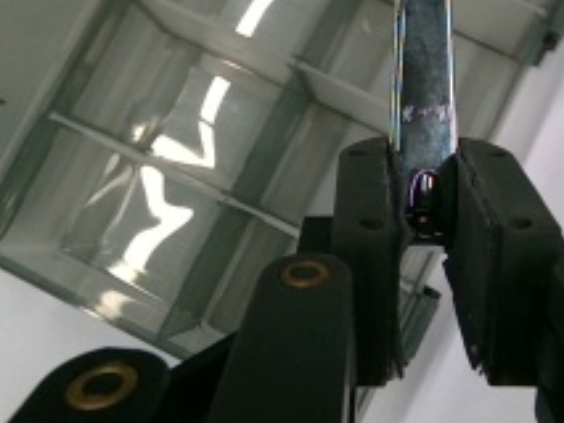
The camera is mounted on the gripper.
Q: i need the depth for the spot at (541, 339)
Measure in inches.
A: 2.4
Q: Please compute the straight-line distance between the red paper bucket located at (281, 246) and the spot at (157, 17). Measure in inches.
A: no red paper bucket in view
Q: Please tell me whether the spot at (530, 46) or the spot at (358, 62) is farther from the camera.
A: spot at (358, 62)
